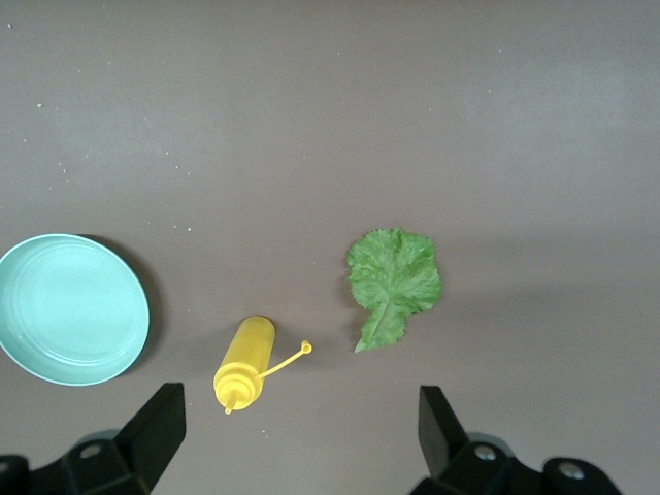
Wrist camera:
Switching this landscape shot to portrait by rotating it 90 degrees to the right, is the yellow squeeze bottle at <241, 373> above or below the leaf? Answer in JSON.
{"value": "above"}
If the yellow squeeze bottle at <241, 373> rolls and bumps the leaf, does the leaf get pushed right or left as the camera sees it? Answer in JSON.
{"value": "right"}
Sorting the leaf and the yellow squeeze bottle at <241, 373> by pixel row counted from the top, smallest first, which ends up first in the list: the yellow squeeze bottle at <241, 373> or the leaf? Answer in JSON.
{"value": "the leaf"}
